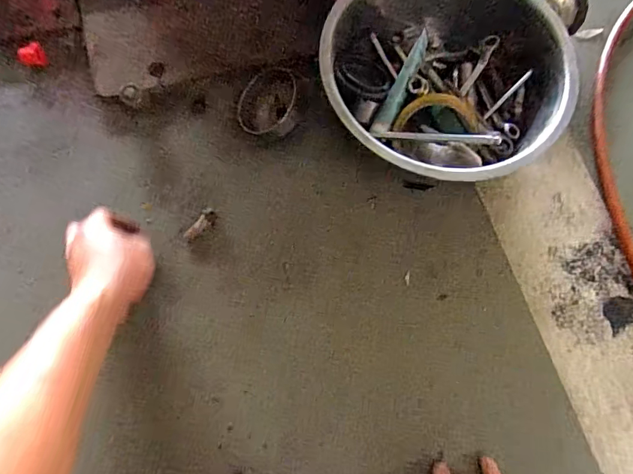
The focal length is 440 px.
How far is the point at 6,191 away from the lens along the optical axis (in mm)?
514

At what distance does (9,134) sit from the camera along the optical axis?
0.533 meters

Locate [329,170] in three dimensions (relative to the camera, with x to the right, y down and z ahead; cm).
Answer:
(1.7, -8.3, 54.5)

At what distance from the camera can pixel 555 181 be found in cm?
54.7

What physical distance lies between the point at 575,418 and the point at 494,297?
0.151 metres

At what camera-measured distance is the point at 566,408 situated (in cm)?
47.8

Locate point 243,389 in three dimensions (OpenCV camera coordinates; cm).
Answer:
(-8.7, 18.1, 51.7)

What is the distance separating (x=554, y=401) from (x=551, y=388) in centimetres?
1.3

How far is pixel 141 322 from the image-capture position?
1.612 ft

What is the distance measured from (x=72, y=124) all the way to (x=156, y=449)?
401 mm

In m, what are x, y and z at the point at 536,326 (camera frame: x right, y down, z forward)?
(0.252, 0.103, 0.498)

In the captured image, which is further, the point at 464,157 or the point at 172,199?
the point at 172,199

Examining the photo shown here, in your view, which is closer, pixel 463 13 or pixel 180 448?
pixel 180 448

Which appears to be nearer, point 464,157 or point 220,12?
point 464,157

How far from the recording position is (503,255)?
1.694ft

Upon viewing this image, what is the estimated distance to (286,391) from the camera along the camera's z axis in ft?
1.701

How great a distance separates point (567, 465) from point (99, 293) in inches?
19.71

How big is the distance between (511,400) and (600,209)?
0.261 meters

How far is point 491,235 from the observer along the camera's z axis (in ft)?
1.716

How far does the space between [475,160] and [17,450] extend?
1.444ft

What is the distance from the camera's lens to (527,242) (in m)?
0.525
